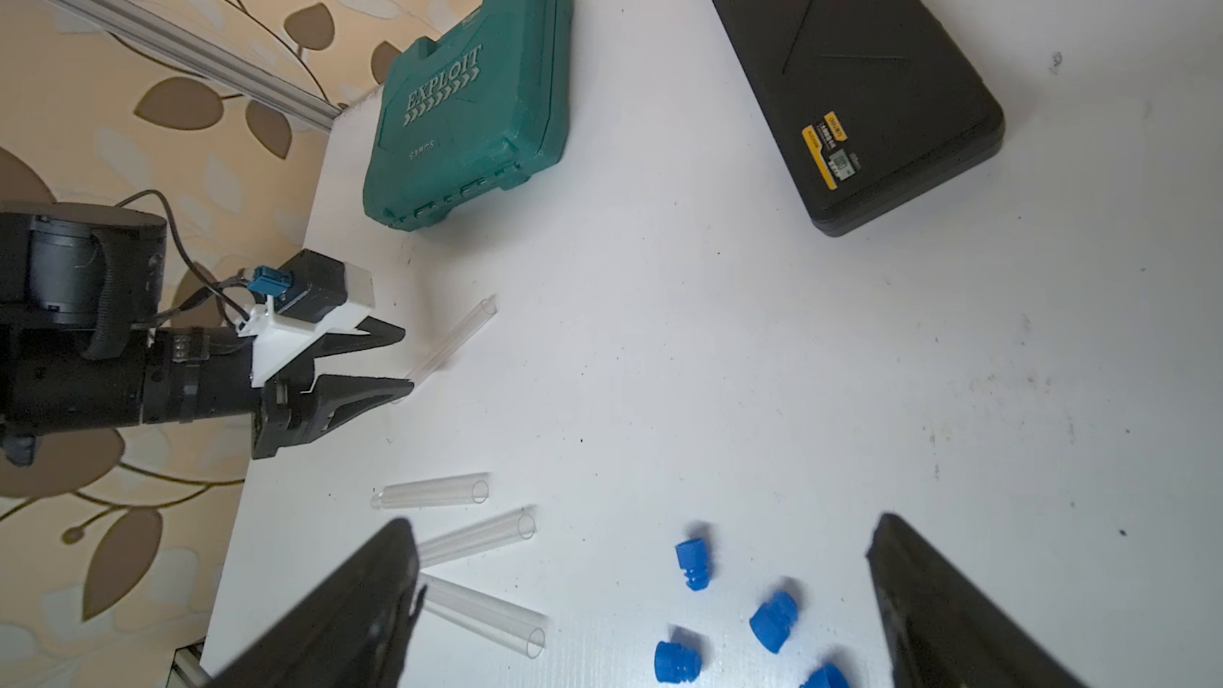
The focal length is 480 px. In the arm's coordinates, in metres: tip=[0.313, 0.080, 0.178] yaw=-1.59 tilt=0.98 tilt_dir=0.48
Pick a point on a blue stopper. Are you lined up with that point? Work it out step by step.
Blue stopper: at (772, 624)
Going straight down, the gripper lands at: (846, 502)
Error right in the image ≈ -0.036 m
Error up in the image ≈ -0.050 m
Image right, in the arm's axes = (cos(yaw), sin(yaw)) = (cos(-1.59), sin(-1.59)) = (-0.019, -1.000)
Image up, in the arm's axes = (-sin(yaw), cos(yaw)) = (1.000, -0.019)
Move = error right × image right + error up × image up = -0.036 × (-0.019, -1.000) + (-0.050) × (1.000, -0.019) = (-0.049, 0.037) m
Goal = tip + move = (0.313, 0.080) + (-0.049, 0.037) = (0.264, 0.117) m
Length of the move = √((-0.049)² + 0.037²) = 0.061 m
Lined up (within 0.02 m)? 0.061 ≥ 0.02, so no
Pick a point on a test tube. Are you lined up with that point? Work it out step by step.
Test tube: at (499, 620)
Going straight down, the gripper lands at: (846, 502)
Error right in the image ≈ -0.234 m
Error up in the image ≈ -0.079 m
Image right, in the arm's axes = (cos(yaw), sin(yaw)) = (cos(-1.59), sin(-1.59)) = (-0.019, -1.000)
Image up, in the arm's axes = (-sin(yaw), cos(yaw)) = (1.000, -0.019)
Move = error right × image right + error up × image up = -0.234 × (-0.019, -1.000) + (-0.079) × (1.000, -0.019) = (-0.075, 0.236) m
Goal = tip + move = (0.313, 0.080) + (-0.075, 0.236) = (0.238, 0.316) m
Length of the move = √((-0.075)² + 0.236²) = 0.248 m
Lined up (within 0.02 m)? 0.248 ≥ 0.02, so no
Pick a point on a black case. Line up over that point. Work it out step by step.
Black case: at (838, 41)
Going straight down, the gripper lands at: (846, 502)
Error right in the image ≈ 0.033 m
Error up in the image ≈ 0.213 m
Image right, in the arm's axes = (cos(yaw), sin(yaw)) = (cos(-1.59), sin(-1.59)) = (-0.019, -1.000)
Image up, in the arm's axes = (-sin(yaw), cos(yaw)) = (1.000, -0.019)
Move = error right × image right + error up × image up = 0.033 × (-0.019, -1.000) + 0.213 × (1.000, -0.019) = (0.212, -0.037) m
Goal = tip + move = (0.313, 0.080) + (0.212, -0.037) = (0.525, 0.043) m
Length of the move = √(0.212² + (-0.037)²) = 0.215 m
Lined up already (within 0.02 m)? 0.215 ≥ 0.02, so no
